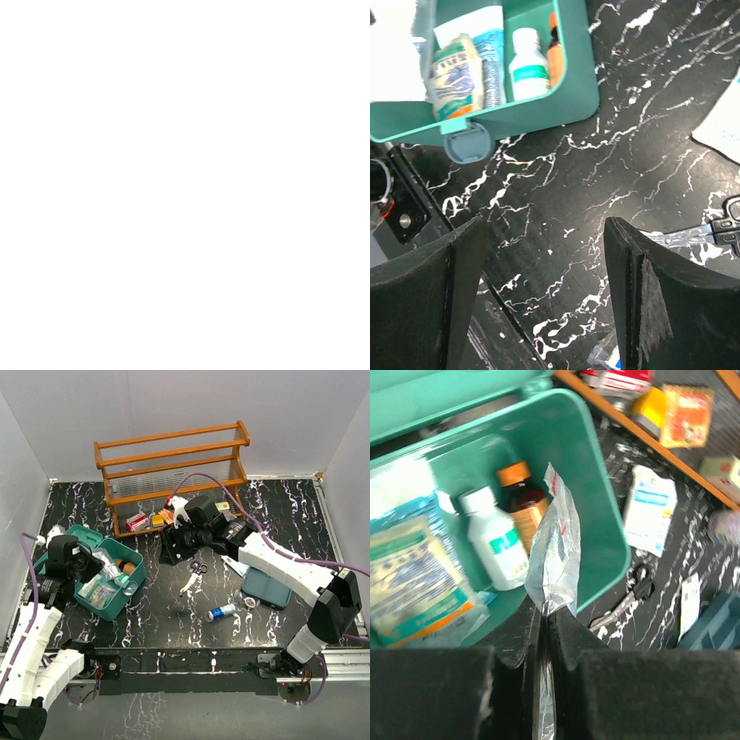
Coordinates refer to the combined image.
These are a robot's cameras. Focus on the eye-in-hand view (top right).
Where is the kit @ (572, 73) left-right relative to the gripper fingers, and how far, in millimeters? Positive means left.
-18
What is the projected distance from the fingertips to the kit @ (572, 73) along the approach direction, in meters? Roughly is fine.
0.13
